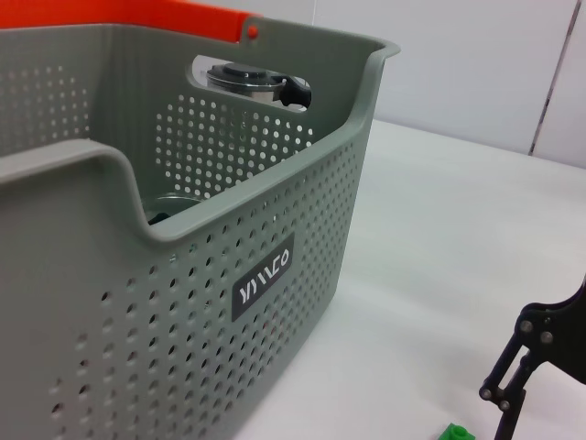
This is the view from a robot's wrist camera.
Which is farther away in this picture, the point at <384, 101> or the point at <30, 126>? Tell me briefly.
It's the point at <384, 101>.
The point at <254, 191> or the point at <394, 19>: which one is farther away from the camera? Tell me briefly.
the point at <394, 19>
From this vantage point, how far off is the point at <567, 127> (centimeters)? Tell me briefly.
I'd estimate 80.6 cm.
Distance of the point at <97, 359> from the lens (centimeters)? Tell me briefly.
Looks like 17.9 cm.
Estimate the distance that separates the point at <534, 19> and the point at <384, 101>. Use centimeters. Tell me briefly.
Just about 24.3 cm.
How far is the point at <567, 127> away from the point at <254, 191> (centimeters)? Tell me briefly.
I'd say 73.0 cm.
If I drew a straight line from the point at <394, 19> to the point at <97, 359>, how long would it be (centimeters)? Tell me briefly.
About 80.7 cm.
